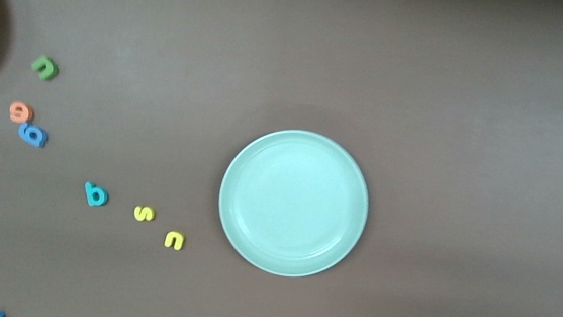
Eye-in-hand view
Input: distance from camera to the blue plate?
Output: 55 cm
Input: I'm about to grab the blue plate. How wide is it?
Output: 20 cm
